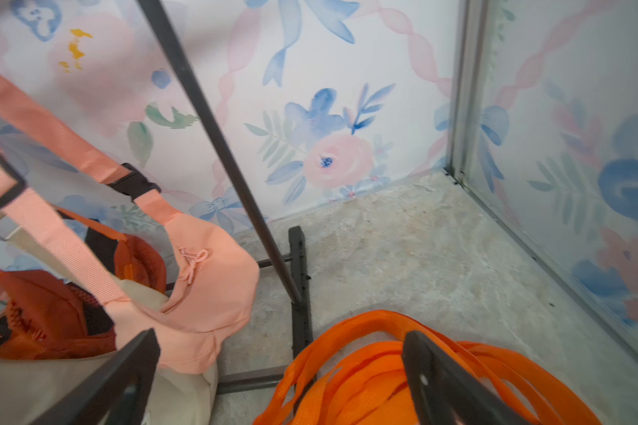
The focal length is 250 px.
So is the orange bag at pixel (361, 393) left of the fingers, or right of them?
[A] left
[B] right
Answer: B
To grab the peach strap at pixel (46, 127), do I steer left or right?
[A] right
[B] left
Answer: B
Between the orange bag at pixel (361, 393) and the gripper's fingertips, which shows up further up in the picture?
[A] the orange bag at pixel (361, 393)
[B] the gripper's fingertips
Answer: B
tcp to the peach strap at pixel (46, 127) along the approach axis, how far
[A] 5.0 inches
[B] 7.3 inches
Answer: B
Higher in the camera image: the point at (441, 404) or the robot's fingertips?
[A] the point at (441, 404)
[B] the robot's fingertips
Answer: B
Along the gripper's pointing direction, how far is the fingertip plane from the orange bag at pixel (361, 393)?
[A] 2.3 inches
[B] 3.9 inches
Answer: B
